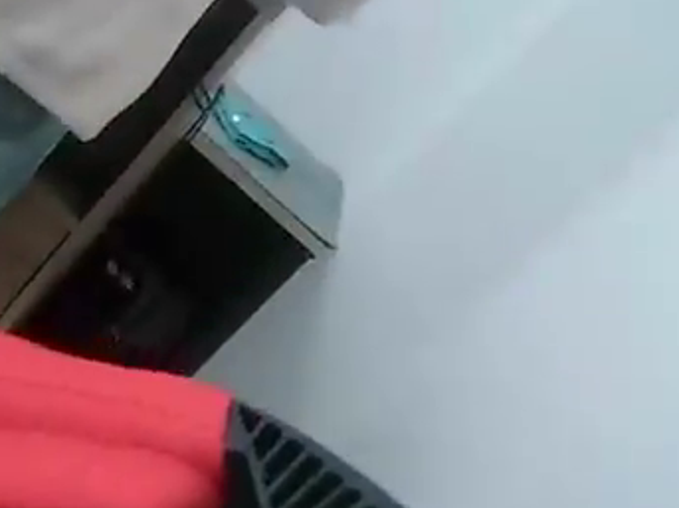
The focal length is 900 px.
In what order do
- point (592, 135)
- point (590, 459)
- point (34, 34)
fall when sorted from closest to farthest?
1. point (34, 34)
2. point (590, 459)
3. point (592, 135)

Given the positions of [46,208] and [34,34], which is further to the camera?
[46,208]

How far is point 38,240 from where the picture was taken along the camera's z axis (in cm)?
114.8

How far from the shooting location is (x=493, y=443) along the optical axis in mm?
1129

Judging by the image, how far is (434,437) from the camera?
120.3 cm

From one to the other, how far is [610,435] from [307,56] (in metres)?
1.241

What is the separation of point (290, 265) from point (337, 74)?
48.4 cm

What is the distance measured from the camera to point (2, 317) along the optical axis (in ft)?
3.939

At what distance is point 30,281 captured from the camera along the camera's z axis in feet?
3.868

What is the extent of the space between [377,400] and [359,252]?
0.315 metres

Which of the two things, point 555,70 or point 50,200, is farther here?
point 555,70

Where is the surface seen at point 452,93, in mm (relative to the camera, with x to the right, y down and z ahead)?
(194, -276, 1596)

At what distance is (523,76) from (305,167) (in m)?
0.422

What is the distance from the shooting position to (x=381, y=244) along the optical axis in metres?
1.520

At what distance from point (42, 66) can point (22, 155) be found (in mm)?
119

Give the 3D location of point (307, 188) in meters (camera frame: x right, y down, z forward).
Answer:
(-0.054, -0.111, 1.544)

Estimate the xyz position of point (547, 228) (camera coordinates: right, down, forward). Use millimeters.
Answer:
(287, -35, 1279)

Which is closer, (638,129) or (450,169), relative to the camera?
(638,129)

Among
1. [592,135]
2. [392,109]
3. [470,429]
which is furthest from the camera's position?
[392,109]

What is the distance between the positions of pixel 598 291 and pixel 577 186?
0.192 meters

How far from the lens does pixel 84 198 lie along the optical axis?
3.734ft

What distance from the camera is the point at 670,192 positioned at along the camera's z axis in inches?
45.93

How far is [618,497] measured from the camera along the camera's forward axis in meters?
0.968
